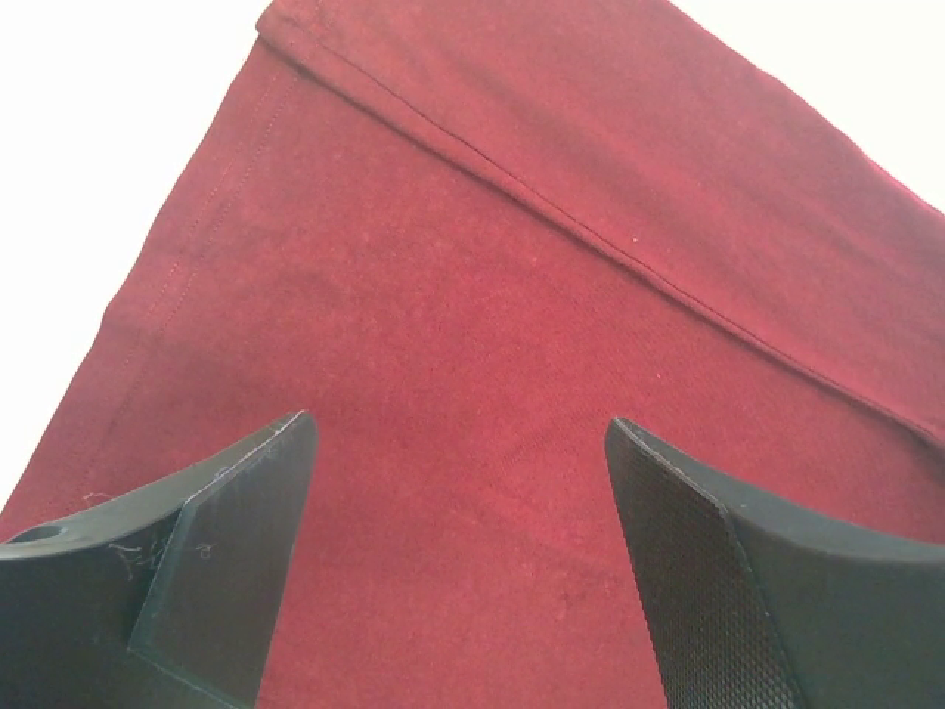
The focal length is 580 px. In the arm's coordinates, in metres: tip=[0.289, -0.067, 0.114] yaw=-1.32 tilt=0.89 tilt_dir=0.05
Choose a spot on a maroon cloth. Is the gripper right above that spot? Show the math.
Maroon cloth: pixel (467, 229)
Where the gripper would land: (402, 398)
Error right in the image ≈ 0.027 m
Error up in the image ≈ 0.072 m
Image right, in the arm's axes = (cos(yaw), sin(yaw)) = (cos(-1.32), sin(-1.32)) = (0.248, -0.969)
Image up, in the arm's axes = (-sin(yaw), cos(yaw)) = (0.969, 0.248)
Move = error right × image right + error up × image up = 0.027 × (0.248, -0.969) + 0.072 × (0.969, 0.248) = (0.076, -0.008) m
New position = tip + move = (0.289, -0.067) + (0.076, -0.008) = (0.365, -0.075) m
Distance to move = √(0.076² + (-0.008)²) = 0.076 m
Lined up (within 0.02 m)? 0.076 ≥ 0.02, so no
